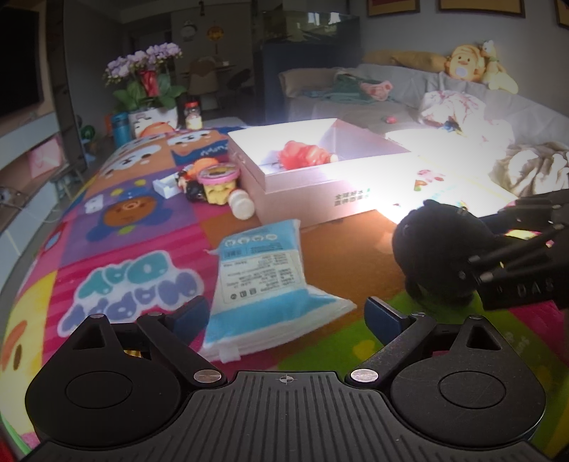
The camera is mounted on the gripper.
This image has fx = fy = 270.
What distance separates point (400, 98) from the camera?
Approximately 60.5 inches.
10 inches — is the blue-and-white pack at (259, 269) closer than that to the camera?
Yes.
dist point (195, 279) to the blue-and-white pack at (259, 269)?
Approximately 3.4 inches.
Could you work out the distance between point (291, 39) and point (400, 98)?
Approximately 47.6 inches.
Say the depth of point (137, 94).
Approximately 39.5 inches.
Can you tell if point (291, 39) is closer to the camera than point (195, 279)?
No.
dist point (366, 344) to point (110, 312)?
Approximately 8.3 inches.
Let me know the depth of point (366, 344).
Approximately 6.7 inches.
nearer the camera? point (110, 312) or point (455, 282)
Point (455, 282).
